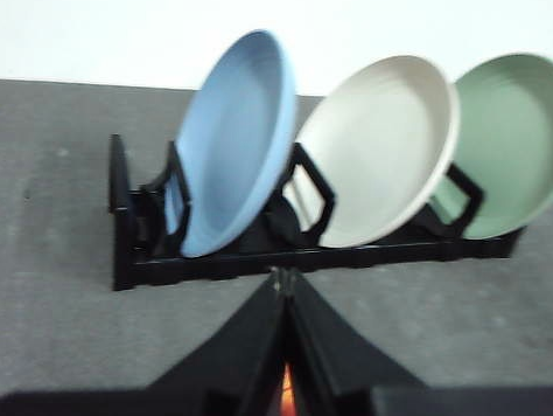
Operator: How far must the fingertips go to be at the rack at (x=138, y=250)? If it isn't there, say "null".
Robot: 13.1 inches
Operator: Along the approach vector, what's the offset from the TCP to the blue plate? If it isn't there, say "null".
Robot: 13.5 inches
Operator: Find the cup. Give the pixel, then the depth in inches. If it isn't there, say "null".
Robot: null
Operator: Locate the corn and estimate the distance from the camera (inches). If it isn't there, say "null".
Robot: null
Operator: Find a white plate. Give the pixel, then the depth in inches. If it isn't there, say "null".
Robot: (x=387, y=165), 19.8 inches
